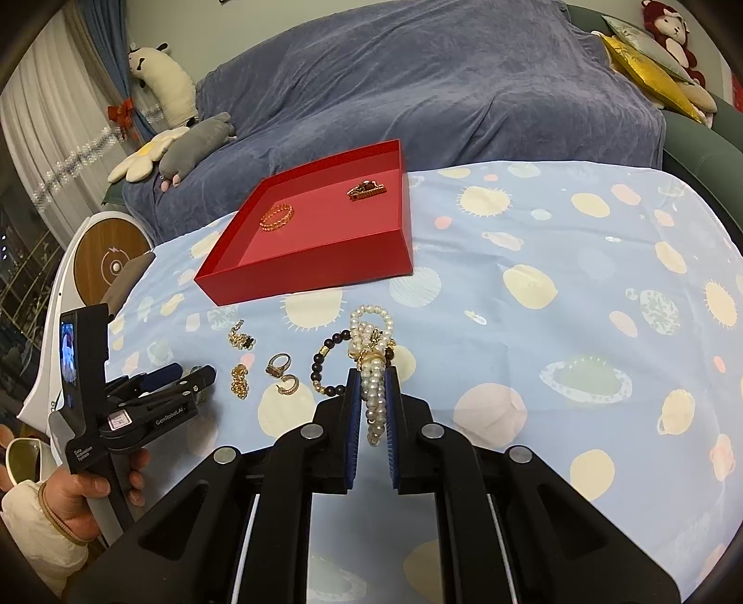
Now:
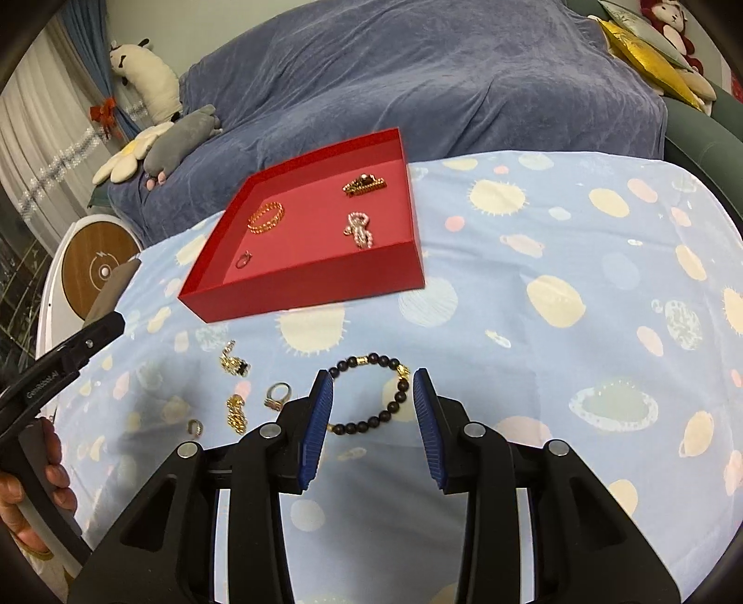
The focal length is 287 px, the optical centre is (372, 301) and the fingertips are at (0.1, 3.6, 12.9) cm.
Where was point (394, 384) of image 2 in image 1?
[382, 352]
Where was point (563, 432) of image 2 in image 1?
[533, 402]
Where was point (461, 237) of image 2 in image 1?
[448, 233]
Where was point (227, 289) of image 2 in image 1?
[239, 273]
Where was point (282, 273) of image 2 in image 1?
[290, 256]
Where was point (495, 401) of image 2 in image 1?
[470, 370]
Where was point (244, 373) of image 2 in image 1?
[249, 346]
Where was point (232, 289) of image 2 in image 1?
[244, 273]
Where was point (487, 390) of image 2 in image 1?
[463, 360]
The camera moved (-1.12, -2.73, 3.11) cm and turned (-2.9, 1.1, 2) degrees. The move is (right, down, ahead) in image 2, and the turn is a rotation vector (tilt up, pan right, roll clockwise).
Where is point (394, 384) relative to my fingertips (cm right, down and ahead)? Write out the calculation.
In image 1: (382, 352)
Lens distortion: small
Corrected for the turn = (382, 352) rotated by (2.9, -1.1, -2) degrees = (378, 337)
Shift in y = 337 − 384 = -47 px
Pixels from centre = 337 − 301 = 36 px
Depth = (focal length × move down − pixels from centre × move ahead) / shift = (287 × (-2.73) − 36 × 3.11) / (-47) = (-783.51 − 111.96) / (-47) = -895.47 / (-47) = 19.1 cm
Right of the camera ≈ 1.5 cm
Down from the camera ≈ 5.7 cm
Offset = (right, down, depth) − fingertips = (1.5, 5.7, 19.1) − (0.1, 3.6, 12.9) = (1.4, 2.1, 6.2) cm
Is that point where the fingertips would close? no
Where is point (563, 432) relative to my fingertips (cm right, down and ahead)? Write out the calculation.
In image 1: (533, 402)
Lens distortion: too large to triangulate
Estimated depth ≈ 13.2 cm
Right of the camera ≈ 11.6 cm
Down from the camera ≈ 8.0 cm
Offset = (right, down, depth) − fingertips = (11.6, 8.0, 13.2) − (0.1, 3.6, 12.9) = (11.5, 4.4, 0.3) cm
Is that point where the fingertips would close? no
